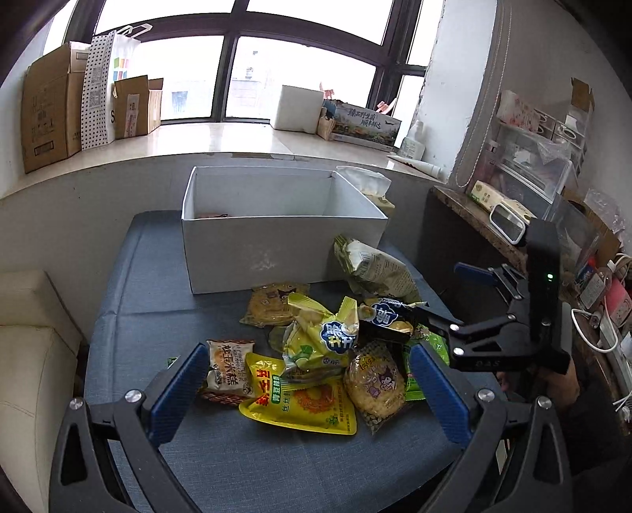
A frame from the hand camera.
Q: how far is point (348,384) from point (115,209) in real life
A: 58.6 cm
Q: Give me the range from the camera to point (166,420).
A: 6.4 cm
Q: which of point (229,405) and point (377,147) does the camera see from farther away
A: Point (377,147)
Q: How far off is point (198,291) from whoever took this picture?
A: 31.5 cm
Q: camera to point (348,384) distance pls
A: 24.5 cm
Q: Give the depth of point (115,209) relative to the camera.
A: 40.8 cm
